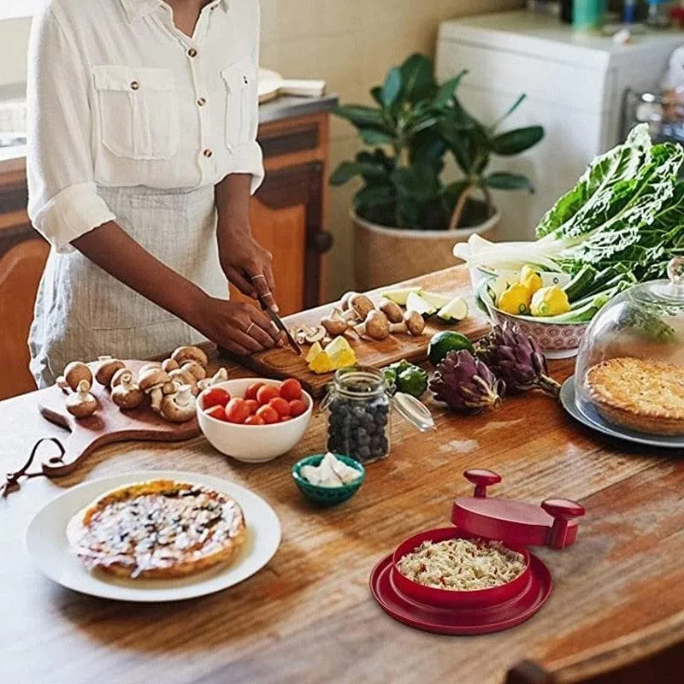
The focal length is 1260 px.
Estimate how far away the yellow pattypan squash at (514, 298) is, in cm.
194.3
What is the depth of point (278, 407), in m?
1.602
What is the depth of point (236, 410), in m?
1.589
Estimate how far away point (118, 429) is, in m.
1.641
